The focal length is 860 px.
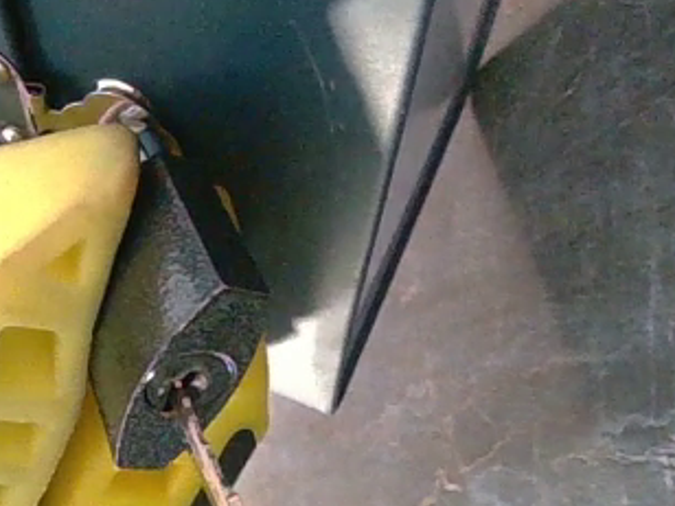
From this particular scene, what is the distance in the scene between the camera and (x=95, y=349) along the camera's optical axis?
0.11 meters

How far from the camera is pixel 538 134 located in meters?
0.22

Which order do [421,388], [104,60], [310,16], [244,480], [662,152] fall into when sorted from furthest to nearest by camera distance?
[244,480], [421,388], [662,152], [104,60], [310,16]

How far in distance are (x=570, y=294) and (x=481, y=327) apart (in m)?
0.04

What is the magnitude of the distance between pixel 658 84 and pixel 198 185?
4.40 inches

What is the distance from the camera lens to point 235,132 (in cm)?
11.6

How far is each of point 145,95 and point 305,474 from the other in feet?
0.79

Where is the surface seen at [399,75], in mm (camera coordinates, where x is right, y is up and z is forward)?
(7, 19, 95)

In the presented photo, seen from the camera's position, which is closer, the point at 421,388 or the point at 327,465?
the point at 421,388

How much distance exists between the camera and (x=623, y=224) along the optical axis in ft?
0.59

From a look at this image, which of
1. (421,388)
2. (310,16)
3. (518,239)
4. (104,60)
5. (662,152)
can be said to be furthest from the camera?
(421,388)

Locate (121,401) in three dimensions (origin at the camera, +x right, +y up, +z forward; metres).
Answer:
(-0.027, -0.018, 0.104)

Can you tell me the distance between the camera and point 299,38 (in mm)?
98

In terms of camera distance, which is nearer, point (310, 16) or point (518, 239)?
point (310, 16)

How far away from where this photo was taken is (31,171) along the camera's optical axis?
4.40 inches

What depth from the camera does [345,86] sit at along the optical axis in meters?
0.10

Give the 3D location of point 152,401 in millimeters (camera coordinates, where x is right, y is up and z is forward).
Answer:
(-23, -18, 103)

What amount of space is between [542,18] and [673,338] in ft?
0.35

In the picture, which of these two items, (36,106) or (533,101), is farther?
(533,101)

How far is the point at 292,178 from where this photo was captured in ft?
0.39

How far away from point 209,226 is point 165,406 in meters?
0.02

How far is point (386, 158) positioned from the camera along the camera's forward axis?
106mm

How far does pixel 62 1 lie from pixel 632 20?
0.431 ft
